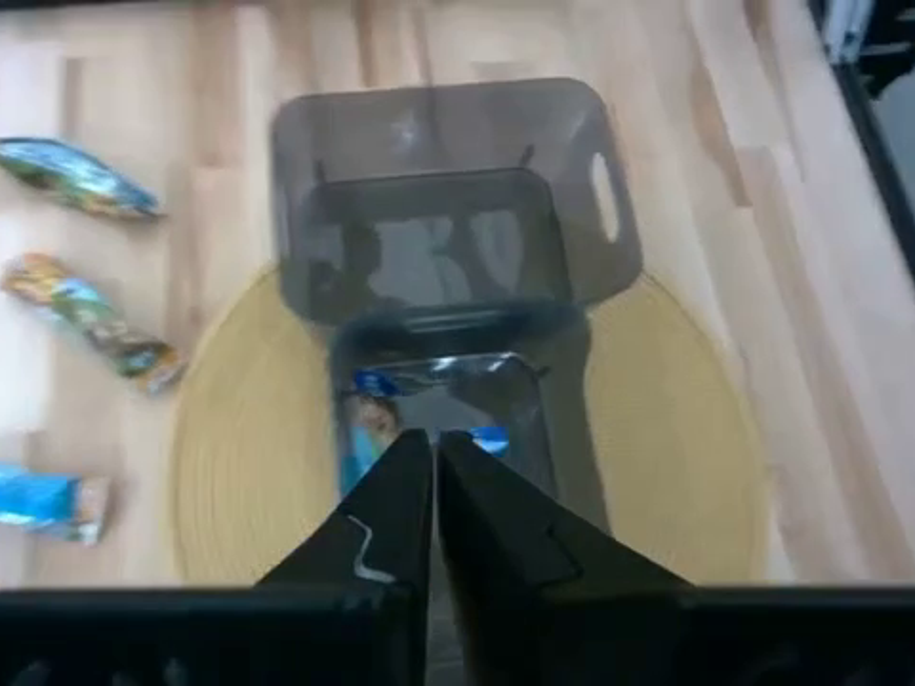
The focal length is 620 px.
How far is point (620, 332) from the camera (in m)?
0.41
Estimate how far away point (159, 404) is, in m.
0.39
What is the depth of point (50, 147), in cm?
40.5
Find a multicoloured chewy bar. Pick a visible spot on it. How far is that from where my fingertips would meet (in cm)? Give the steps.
Where the fingertips would meet: pixel (434, 456), depth ≈ 11.0 cm
Multicoloured chewy bar: pixel (39, 279), depth ≈ 38.7 cm
Forward = object depth - fingertip depth = 38.7 - 11.0 = 27.7 cm
Right of the fingertips ≈ -22.4 cm
Down from the fingertips ≈ -6.3 cm
Straight-line distance = √(forward² + right² + down²) = √(27.7² + (-22.4)² + (-6.3)²) = 36.2 cm
